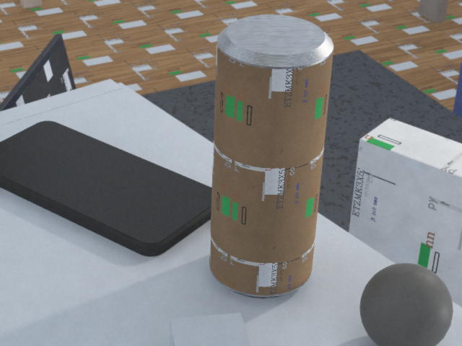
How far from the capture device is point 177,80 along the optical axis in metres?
3.136

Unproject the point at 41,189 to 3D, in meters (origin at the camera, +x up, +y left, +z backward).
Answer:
(-0.010, 0.107, -0.585)

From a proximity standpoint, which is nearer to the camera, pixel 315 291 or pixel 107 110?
pixel 315 291

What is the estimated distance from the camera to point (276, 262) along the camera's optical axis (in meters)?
0.506

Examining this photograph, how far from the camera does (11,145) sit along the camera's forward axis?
625 mm

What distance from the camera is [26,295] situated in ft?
1.694

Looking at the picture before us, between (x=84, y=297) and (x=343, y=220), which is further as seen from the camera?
(x=343, y=220)

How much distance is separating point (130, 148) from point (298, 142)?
0.195 m

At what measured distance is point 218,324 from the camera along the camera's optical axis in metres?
0.459

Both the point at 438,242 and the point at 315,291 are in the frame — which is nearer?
the point at 315,291

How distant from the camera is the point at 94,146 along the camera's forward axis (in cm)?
62.8

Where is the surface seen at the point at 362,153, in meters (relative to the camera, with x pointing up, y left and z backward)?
(0.018, -0.116, -0.920)

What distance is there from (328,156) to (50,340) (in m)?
1.013

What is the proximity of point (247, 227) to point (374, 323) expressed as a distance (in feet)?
0.247

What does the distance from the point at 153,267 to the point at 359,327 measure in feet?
0.365

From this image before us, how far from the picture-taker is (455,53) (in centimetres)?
338.0

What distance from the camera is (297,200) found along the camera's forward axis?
49.1 cm
